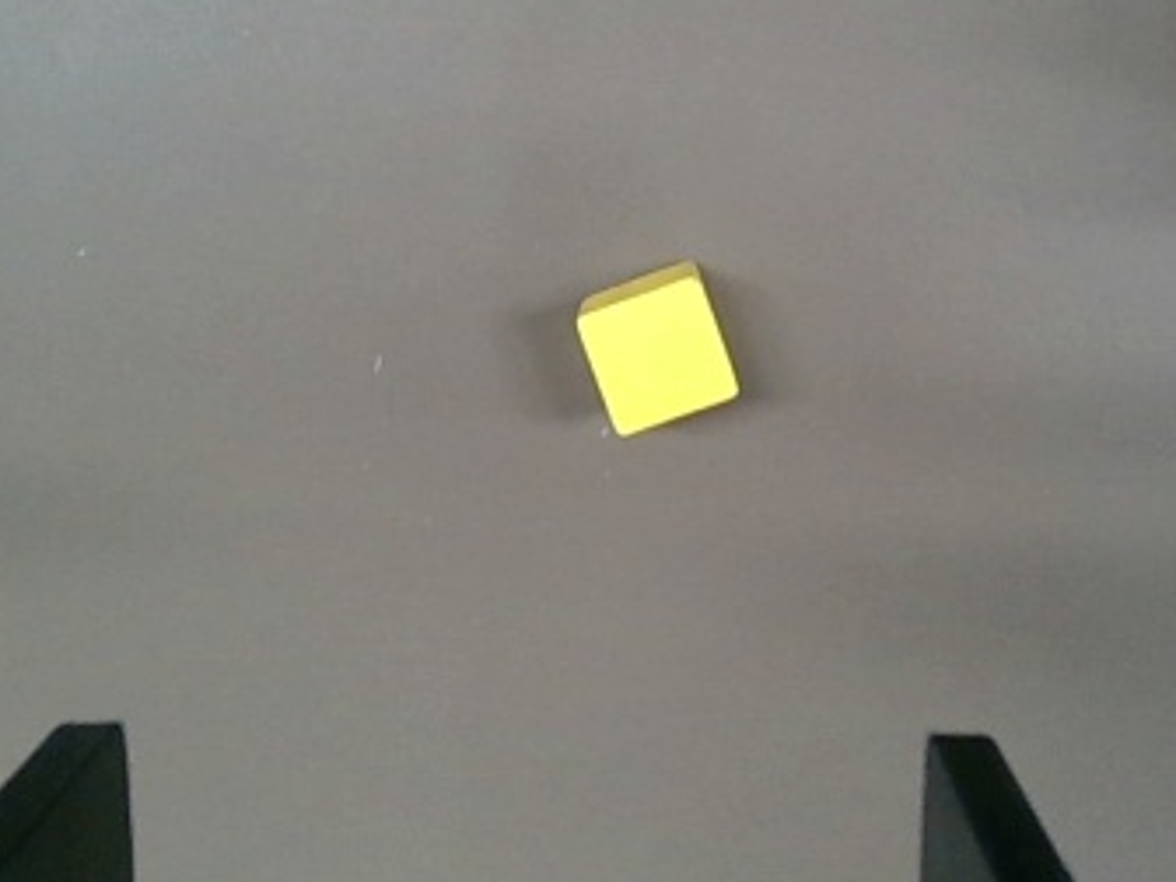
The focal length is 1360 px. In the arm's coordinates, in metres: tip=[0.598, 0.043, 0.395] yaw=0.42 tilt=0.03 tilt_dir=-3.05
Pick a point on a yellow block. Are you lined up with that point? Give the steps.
Yellow block: at (656, 348)
Spot straight below the gripper: (618, 336)
Offset right in the picture ≈ 0.014 m
Offset up in the picture ≈ -0.005 m
Picture right, in the arm's axes = (cos(yaw), sin(yaw)) = (cos(0.42), sin(0.42)) = (0.913, 0.408)
Picture up, in the arm's axes = (-sin(yaw), cos(yaw)) = (-0.408, 0.913)
Move = offset right · picture right + offset up · picture up = 0.014 · (0.913, 0.408) + (-0.005) · (-0.408, 0.913) = (0.015, 0.001) m
Goal = tip + move = (0.598, 0.043) + (0.015, 0.001) = (0.613, 0.044) m
Length of the move = √(0.015² + 0.001²) = 0.015 m
Lined up (within 0.02 m)? 0.015 < 0.02, so yes
